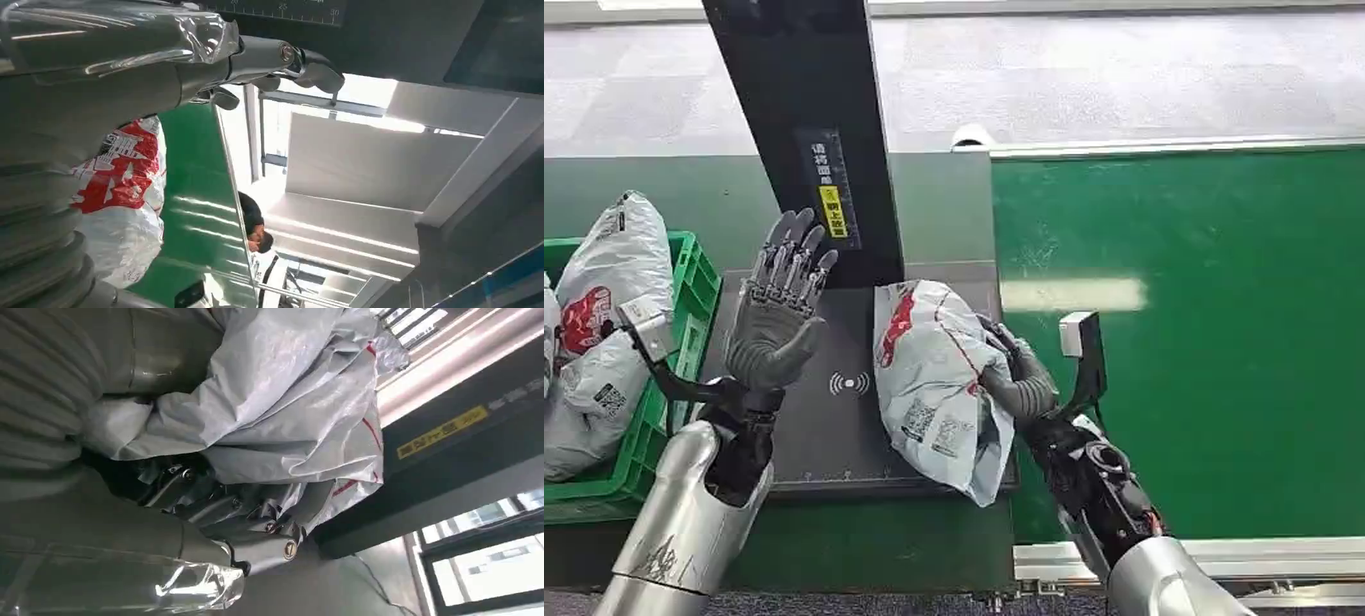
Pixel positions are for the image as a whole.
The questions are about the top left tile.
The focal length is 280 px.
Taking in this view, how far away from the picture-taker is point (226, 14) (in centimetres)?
29.8
